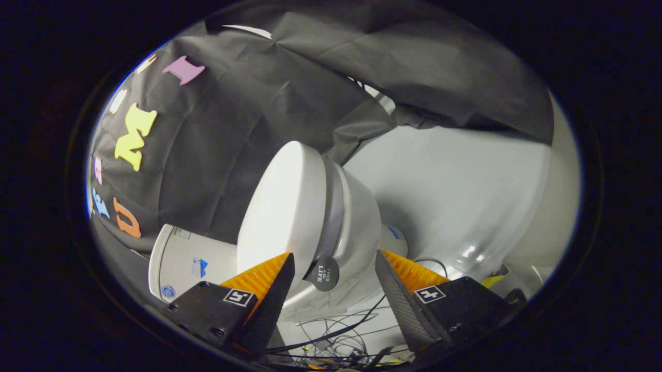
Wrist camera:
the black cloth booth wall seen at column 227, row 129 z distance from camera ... 70.1 cm
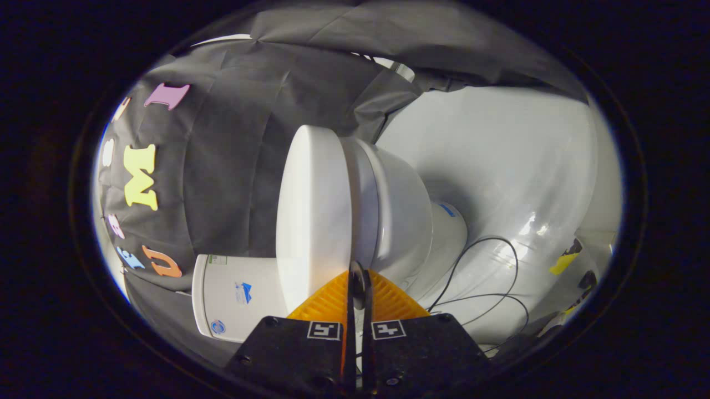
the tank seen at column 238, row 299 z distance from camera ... 32.9 cm
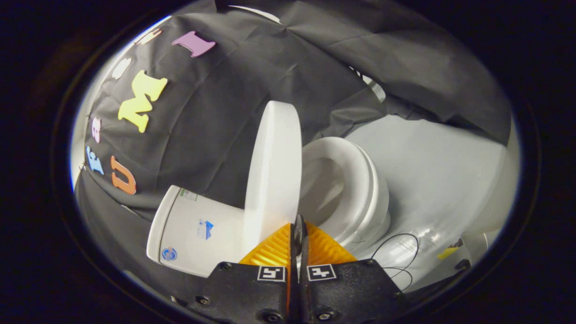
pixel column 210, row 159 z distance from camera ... 91.8 cm
